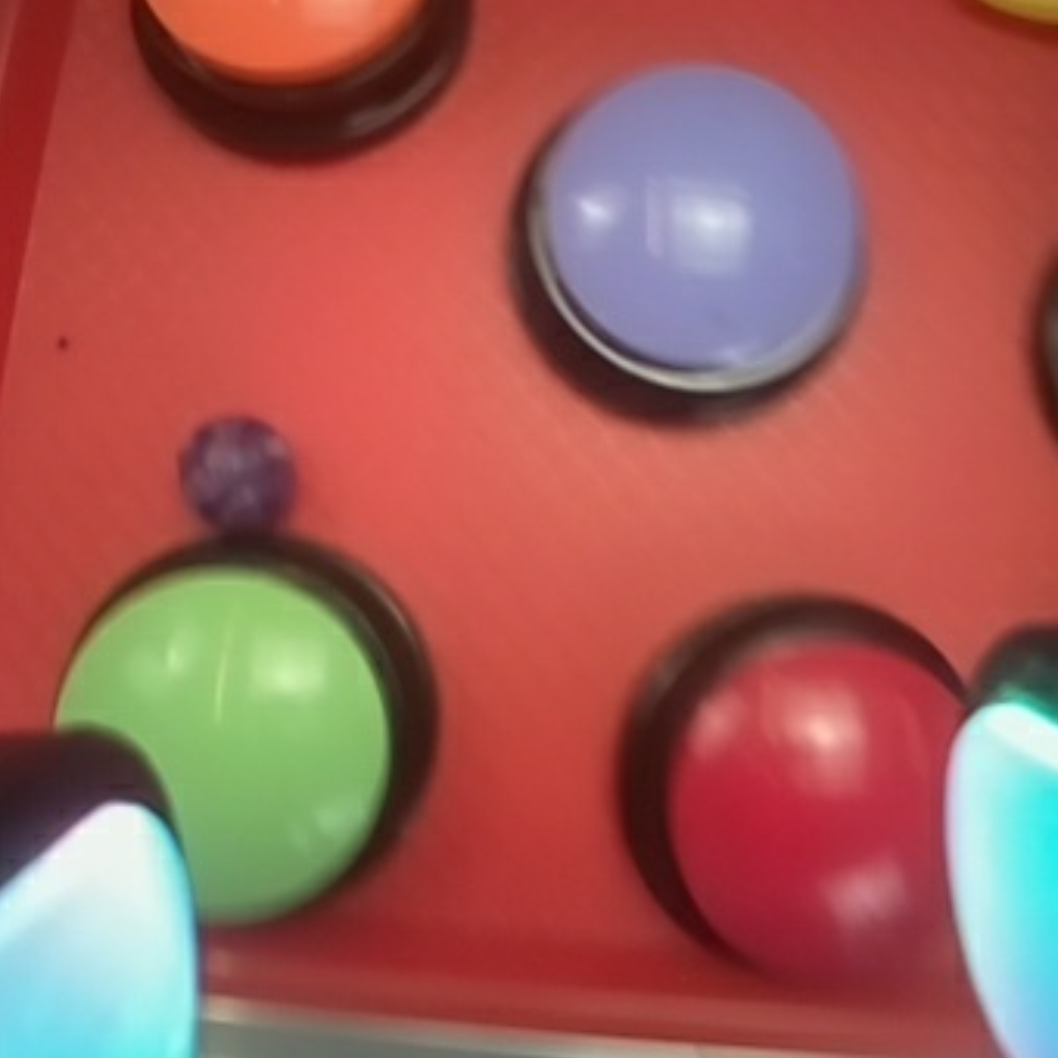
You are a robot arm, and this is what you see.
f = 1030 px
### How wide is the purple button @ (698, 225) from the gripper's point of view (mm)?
75 millimetres

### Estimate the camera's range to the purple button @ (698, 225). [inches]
9 inches

